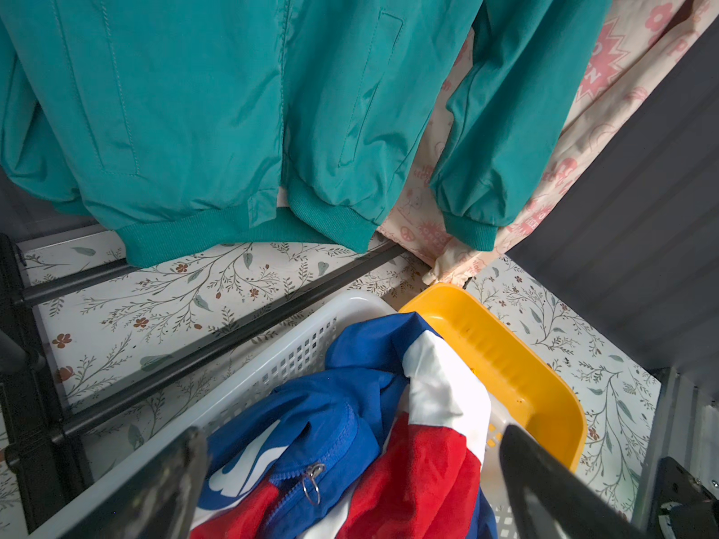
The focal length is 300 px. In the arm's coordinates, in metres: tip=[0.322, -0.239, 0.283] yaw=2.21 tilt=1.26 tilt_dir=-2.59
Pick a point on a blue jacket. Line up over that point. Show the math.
Blue jacket: at (150, 111)
Going straight down, the gripper lands at: (295, 516)
Offset right in the picture ≈ -0.135 m
Offset up in the picture ≈ 0.180 m
Picture right, in the arm's axes = (cos(yaw), sin(yaw)) = (cos(2.21), sin(2.21)) = (-0.597, 0.803)
Picture up, in the arm's axes = (-sin(yaw), cos(yaw)) = (-0.803, -0.597)
Move = offset right × picture right + offset up × picture up = -0.135 × (-0.597, 0.803) + 0.180 × (-0.803, -0.597) = (-0.064, -0.216) m
New position = tip + move = (0.322, -0.239) + (-0.064, -0.216) = (0.258, -0.455) m
Distance to move = √((-0.064)² + (-0.216)²) = 0.225 m
Lined up before the move (within 0.02 m)? 0.225 ≥ 0.02, so no
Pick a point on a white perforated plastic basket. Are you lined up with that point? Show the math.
White perforated plastic basket: at (291, 358)
Going straight down, the gripper lands at: (295, 516)
Offset right in the picture ≈ -0.014 m
Offset up in the picture ≈ 0.122 m
Picture right, in the arm's axes = (cos(yaw), sin(yaw)) = (cos(2.21), sin(2.21)) = (-0.597, 0.803)
Picture up, in the arm's axes = (-sin(yaw), cos(yaw)) = (-0.803, -0.597)
Move = offset right × picture right + offset up × picture up = -0.014 × (-0.597, 0.803) + 0.122 × (-0.803, -0.597) = (-0.090, -0.084) m
New position = tip + move = (0.322, -0.239) + (-0.090, -0.084) = (0.232, -0.323) m
Distance to move = √((-0.090)² + (-0.084)²) = 0.123 m
Lined up (within 0.02 m)? 0.123 ≥ 0.02, so no
